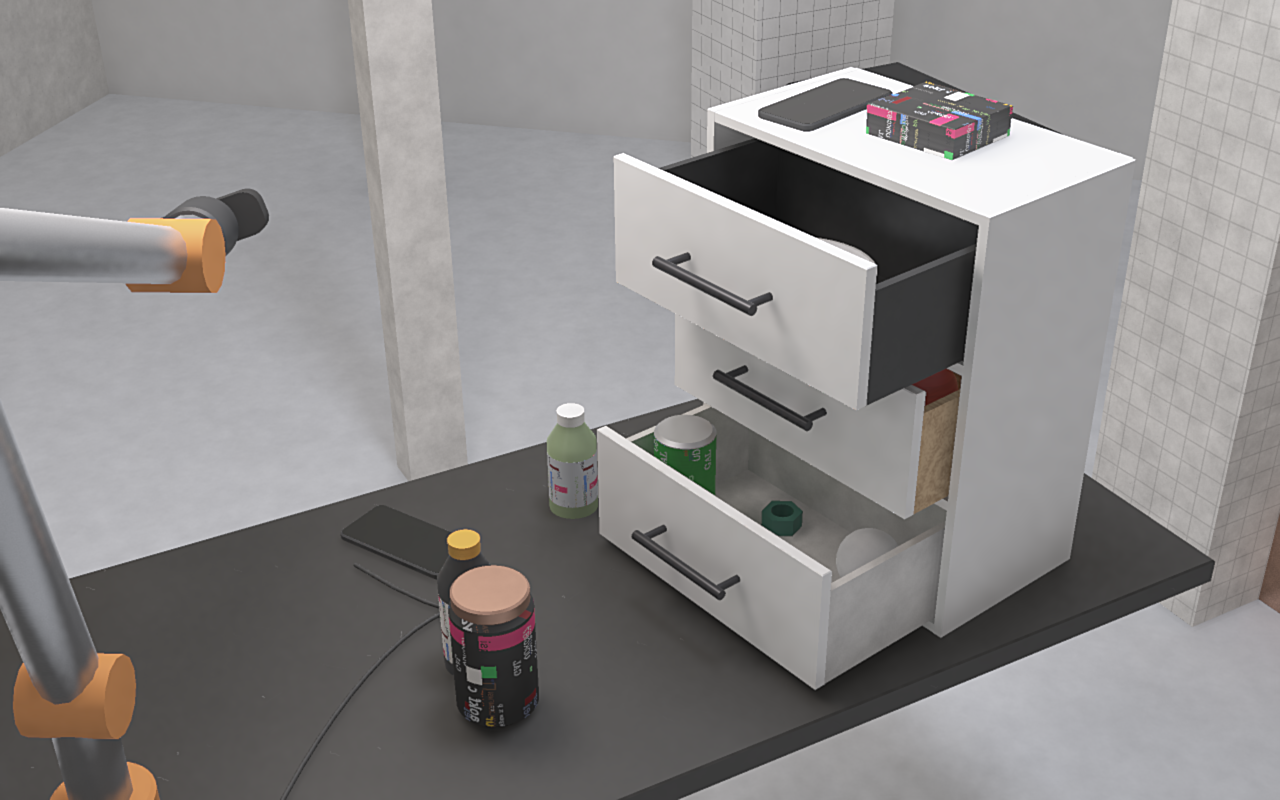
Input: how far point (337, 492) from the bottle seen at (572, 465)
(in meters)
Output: 1.57
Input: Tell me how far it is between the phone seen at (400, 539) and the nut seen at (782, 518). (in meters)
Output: 0.41
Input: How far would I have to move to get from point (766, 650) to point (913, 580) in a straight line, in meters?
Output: 0.16
